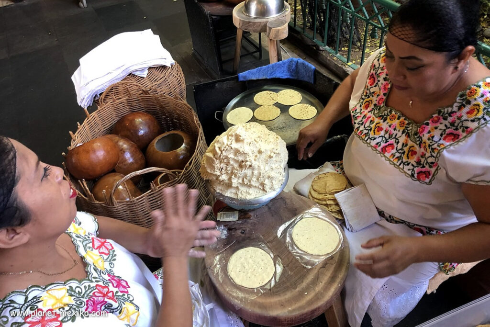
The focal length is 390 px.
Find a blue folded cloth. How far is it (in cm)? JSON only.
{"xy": [282, 70], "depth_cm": 202.8}
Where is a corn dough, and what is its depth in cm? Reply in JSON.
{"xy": [245, 162], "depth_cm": 122.9}
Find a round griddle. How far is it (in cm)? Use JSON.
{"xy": [283, 118], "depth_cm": 186.1}
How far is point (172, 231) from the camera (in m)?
1.025
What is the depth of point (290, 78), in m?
2.046
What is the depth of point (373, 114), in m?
1.274
